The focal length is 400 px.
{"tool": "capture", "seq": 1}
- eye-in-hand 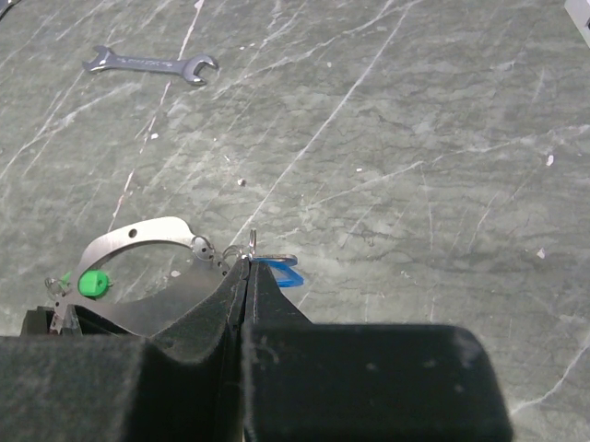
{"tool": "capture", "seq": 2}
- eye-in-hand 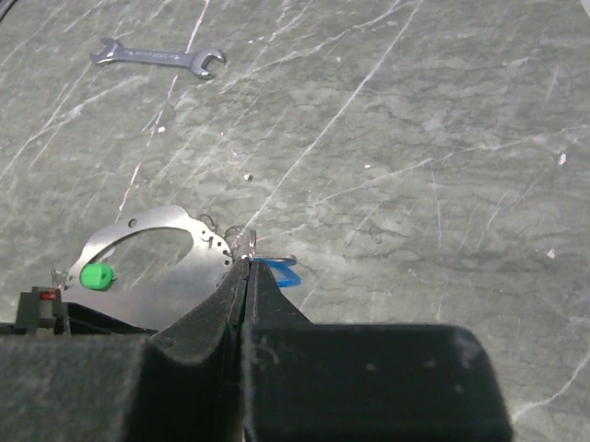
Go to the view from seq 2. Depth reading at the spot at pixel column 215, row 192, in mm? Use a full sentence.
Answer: The spot at pixel column 215, row 192 lies at roughly 343 mm from the camera.
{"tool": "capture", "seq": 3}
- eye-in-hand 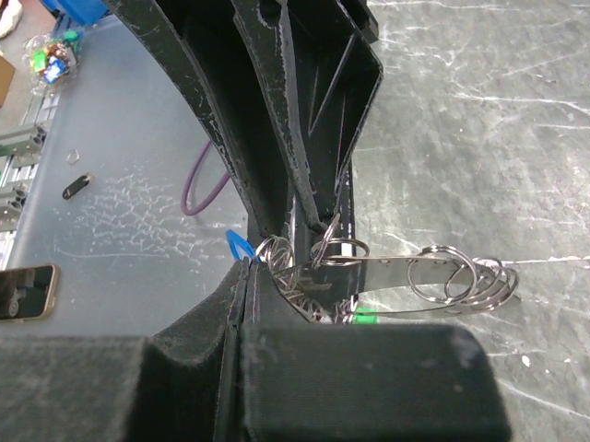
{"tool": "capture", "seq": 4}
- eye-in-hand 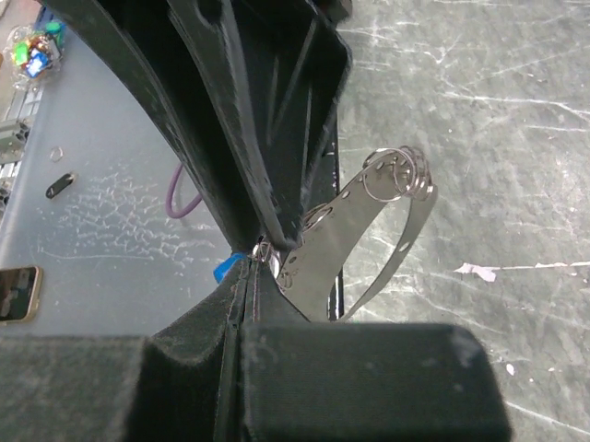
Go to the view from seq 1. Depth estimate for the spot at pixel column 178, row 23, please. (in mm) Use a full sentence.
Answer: From where the picture was taken, the spot at pixel column 178, row 23 is about 423 mm away.
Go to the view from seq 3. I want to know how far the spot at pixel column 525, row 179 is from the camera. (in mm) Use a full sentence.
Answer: Relative to the camera, the spot at pixel column 525, row 179 sits at a depth of 397 mm.
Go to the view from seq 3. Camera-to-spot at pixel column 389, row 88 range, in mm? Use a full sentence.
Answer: The distance between the lens and the spot at pixel column 389, row 88 is 485 mm.
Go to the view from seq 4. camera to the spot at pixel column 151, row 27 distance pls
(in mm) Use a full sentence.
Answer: Along the camera's viewing axis, the spot at pixel column 151, row 27 is 128 mm out.
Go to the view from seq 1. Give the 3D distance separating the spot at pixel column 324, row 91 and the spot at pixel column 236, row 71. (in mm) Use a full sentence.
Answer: The spot at pixel column 324, row 91 and the spot at pixel column 236, row 71 are 94 mm apart.
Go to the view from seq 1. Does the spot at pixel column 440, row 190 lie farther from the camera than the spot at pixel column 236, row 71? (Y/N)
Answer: N.
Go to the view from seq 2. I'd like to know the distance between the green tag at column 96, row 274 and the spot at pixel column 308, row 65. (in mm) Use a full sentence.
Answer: A string stretched from the green tag at column 96, row 274 to the spot at pixel column 308, row 65 would measure 266 mm.
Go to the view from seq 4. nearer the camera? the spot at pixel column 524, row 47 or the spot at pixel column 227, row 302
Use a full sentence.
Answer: In the comparison between the spot at pixel column 524, row 47 and the spot at pixel column 227, row 302, the closer to the camera is the spot at pixel column 227, row 302.
